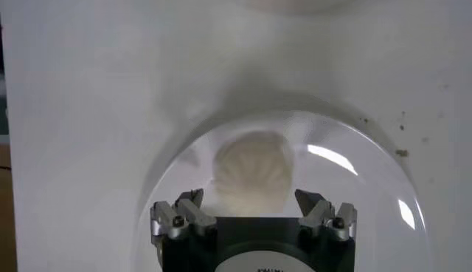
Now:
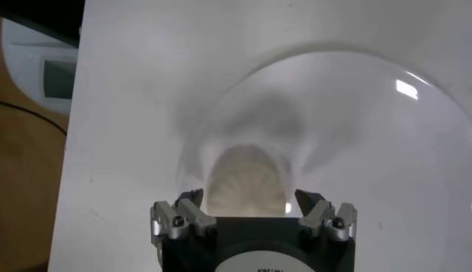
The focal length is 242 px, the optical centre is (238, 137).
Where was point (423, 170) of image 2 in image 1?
[361, 203]
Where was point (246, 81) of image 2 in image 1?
[183, 151]
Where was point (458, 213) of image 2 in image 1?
[393, 235]
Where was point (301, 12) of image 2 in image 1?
[230, 64]
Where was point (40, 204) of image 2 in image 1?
hidden
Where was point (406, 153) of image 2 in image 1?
[344, 190]
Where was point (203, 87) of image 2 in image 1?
[144, 155]
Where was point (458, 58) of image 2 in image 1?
[383, 91]
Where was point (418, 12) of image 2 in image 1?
[343, 51]
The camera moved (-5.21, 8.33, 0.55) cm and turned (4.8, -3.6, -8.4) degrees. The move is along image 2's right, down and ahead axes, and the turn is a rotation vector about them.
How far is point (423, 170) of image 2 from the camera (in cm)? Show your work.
Same point in image 1: (361, 203)
Lens distortion: small
With the camera's turn undone = (361, 203) rotated by (-4.8, 3.6, 8.4) degrees = (372, 248)
Disparity in y = 248 - 170 = 78 px
Pixels from centre = 248 - 137 = 111 px
Depth = (focal length * move down - pixels from centre * move ahead) / disparity = (242 * 8.33 - 111 * 0.55) / 78 = (2015.86 - 61.05) / 78 = 1954.81 / 78 = 25.1 cm
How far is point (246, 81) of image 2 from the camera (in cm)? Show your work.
Same point in image 1: (183, 151)
Lens distortion: small
With the camera's turn undone = (183, 151) rotated by (-4.8, 3.6, 8.4) degrees = (195, 164)
Disparity in y = 164 - 81 = 83 px
Pixels from centre = 164 - 137 = 27 px
Depth = (focal length * move down - pixels from centre * move ahead) / disparity = (242 * 8.33 - 27 * 0.55) / 83 = (2015.86 - 14.85) / 83 = 2001.01 / 83 = 24.1 cm
